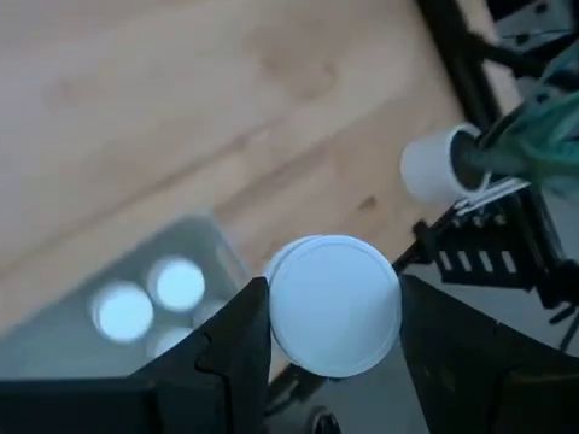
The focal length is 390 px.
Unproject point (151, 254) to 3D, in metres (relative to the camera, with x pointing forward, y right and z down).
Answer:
(0.349, -0.123, 0.034)

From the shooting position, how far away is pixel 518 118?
421mm

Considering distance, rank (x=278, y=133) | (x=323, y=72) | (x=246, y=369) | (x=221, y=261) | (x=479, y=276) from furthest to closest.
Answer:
(x=479, y=276), (x=323, y=72), (x=278, y=133), (x=221, y=261), (x=246, y=369)

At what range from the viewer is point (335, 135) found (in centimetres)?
47.7

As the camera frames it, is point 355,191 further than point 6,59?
Yes

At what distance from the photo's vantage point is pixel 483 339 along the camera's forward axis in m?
0.067

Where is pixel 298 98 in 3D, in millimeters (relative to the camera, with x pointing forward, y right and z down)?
(451, 10, -137)

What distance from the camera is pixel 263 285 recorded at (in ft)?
0.328

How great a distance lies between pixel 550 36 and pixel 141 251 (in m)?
1.003

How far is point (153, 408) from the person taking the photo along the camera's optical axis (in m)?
0.038

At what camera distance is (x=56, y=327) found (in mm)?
304

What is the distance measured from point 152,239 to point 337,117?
0.867 ft

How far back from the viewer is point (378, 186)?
512 millimetres

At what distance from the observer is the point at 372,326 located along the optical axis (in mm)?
97

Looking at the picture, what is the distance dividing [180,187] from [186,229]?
40 millimetres

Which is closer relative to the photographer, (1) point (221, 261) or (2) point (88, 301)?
(2) point (88, 301)

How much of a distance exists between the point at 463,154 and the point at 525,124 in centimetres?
8.4
